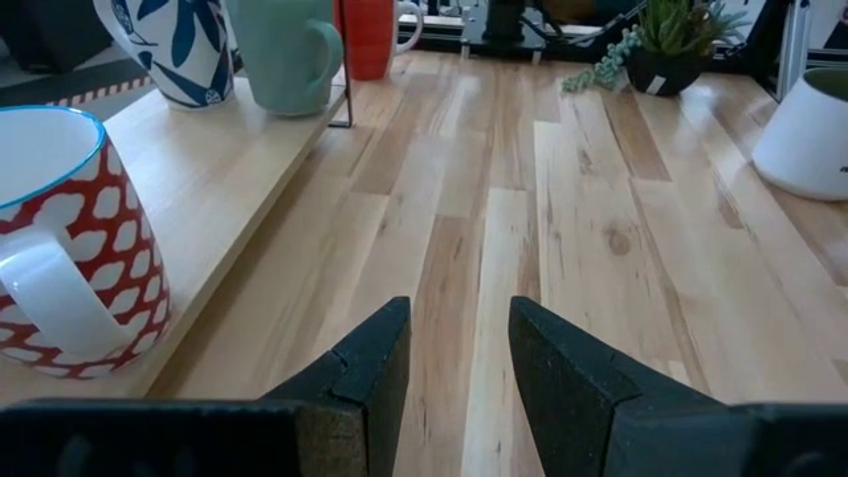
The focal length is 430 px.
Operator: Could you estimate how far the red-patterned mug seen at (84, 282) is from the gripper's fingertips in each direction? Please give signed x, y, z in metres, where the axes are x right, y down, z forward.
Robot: [-0.124, -0.006, 0.031]
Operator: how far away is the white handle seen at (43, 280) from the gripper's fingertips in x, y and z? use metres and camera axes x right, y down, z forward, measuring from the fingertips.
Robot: [-0.131, -0.007, 0.024]
